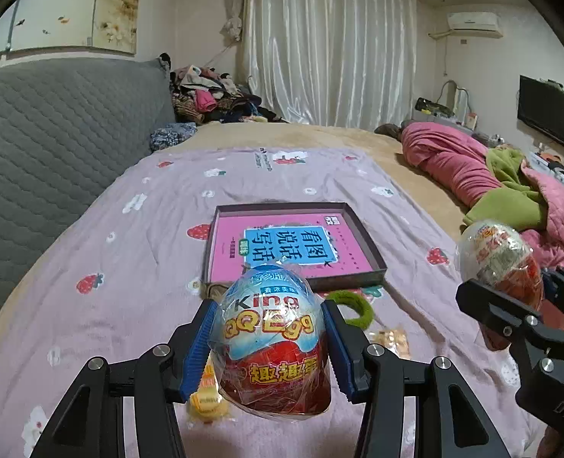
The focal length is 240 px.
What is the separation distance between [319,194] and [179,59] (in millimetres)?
2605

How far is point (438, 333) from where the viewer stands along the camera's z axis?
28.0 centimetres

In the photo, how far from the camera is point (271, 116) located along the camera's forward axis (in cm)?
210.2

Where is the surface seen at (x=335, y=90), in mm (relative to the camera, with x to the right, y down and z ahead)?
(642, -1631, 2383)

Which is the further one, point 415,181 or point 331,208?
point 415,181

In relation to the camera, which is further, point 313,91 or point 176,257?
point 313,91

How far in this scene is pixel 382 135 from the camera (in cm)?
163.8

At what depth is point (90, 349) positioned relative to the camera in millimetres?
223

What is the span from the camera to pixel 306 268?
1.354ft

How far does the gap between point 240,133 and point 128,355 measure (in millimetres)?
1289

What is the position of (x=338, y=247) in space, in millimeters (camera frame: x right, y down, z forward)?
(113, 37, 464)

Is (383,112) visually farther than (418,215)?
Yes

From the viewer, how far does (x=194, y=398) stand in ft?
0.629

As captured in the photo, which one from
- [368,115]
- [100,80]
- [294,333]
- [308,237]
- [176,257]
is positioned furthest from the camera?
[368,115]

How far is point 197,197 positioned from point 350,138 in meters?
1.060

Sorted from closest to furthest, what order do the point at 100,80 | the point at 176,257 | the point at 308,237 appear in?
the point at 176,257, the point at 308,237, the point at 100,80

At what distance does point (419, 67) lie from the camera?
2.249 m

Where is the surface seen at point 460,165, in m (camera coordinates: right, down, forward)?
(0.689, -0.257, 0.692)

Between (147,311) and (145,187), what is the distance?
1.533ft

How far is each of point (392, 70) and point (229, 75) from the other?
6.636 ft

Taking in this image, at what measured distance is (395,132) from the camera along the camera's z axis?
156.0 centimetres

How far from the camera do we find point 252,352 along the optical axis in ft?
0.260

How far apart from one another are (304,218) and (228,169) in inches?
13.89
